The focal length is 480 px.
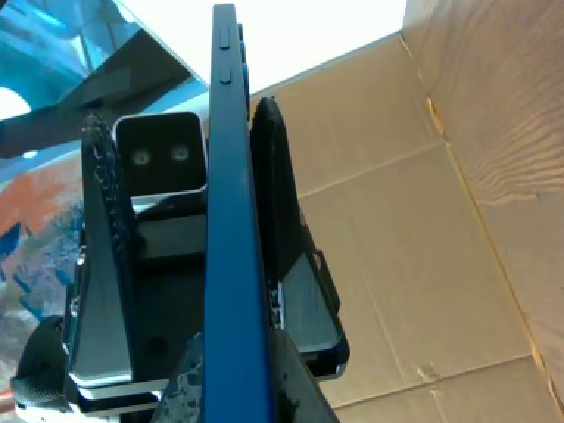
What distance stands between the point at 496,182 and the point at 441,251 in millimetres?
202

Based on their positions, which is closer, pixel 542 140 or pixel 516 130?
pixel 542 140

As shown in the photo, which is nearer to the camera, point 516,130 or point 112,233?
point 112,233

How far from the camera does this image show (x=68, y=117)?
0.891m

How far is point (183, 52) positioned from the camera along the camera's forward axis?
699mm

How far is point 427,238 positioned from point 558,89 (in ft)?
1.549

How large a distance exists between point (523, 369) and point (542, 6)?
639 mm

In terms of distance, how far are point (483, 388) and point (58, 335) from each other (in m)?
0.796

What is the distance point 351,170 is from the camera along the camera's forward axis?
90.1cm

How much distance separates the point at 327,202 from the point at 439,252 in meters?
0.211

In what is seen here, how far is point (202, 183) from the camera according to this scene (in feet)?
0.710

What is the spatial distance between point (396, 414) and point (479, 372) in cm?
15.8

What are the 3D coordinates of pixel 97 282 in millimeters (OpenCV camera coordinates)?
(-51, 20, 127)

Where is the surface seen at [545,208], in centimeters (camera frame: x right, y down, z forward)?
(29.0, -0.4, 56.7)

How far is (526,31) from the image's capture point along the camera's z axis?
17.38 inches

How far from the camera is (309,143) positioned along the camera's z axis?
3.001ft

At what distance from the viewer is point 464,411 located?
0.858 metres

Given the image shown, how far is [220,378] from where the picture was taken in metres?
0.065

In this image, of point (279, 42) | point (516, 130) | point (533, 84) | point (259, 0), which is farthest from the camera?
point (279, 42)

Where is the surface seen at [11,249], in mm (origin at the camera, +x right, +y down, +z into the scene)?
(-615, 88, 1020)

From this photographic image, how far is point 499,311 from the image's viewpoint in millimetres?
849

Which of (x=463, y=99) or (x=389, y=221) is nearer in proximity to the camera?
(x=463, y=99)

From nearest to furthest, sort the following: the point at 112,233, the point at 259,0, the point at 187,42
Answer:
1. the point at 112,233
2. the point at 259,0
3. the point at 187,42
